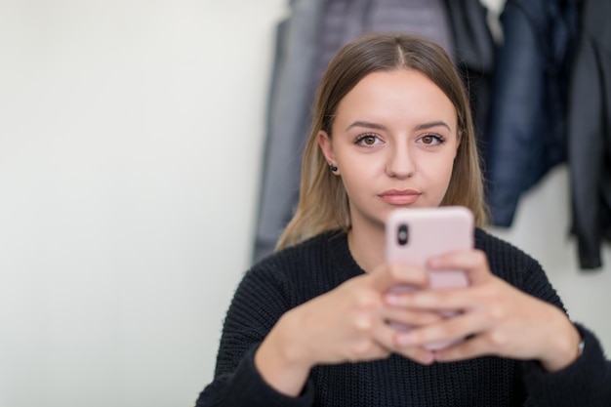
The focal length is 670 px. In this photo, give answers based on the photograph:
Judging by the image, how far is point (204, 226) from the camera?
1.88 metres

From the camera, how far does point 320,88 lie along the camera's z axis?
104 centimetres

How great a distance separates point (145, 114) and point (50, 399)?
0.79 meters

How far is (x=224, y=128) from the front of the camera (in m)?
1.84

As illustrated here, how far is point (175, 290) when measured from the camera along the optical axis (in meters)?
1.88

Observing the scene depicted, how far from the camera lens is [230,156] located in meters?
1.86

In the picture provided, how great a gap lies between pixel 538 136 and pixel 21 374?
145 centimetres

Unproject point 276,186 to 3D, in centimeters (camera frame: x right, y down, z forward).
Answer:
(-7, -4, 170)

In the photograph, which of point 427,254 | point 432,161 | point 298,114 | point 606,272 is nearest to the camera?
point 427,254

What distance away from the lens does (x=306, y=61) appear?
165 cm

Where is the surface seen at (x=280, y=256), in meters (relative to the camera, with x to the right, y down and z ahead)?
(-0.04, 0.08, 1.06)

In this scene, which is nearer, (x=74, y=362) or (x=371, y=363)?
(x=371, y=363)

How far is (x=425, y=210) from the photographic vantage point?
61 centimetres

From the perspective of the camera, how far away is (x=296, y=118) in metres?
1.66

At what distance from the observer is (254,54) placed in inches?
72.0

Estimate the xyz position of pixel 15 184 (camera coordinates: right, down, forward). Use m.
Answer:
(-0.72, -0.05, 1.68)

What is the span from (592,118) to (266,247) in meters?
0.89

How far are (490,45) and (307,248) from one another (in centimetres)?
89

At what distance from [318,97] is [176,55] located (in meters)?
0.86

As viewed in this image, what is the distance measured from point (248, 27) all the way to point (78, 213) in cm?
67

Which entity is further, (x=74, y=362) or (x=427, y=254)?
(x=74, y=362)

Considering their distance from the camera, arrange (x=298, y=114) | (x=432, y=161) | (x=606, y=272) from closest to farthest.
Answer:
(x=432, y=161) → (x=298, y=114) → (x=606, y=272)
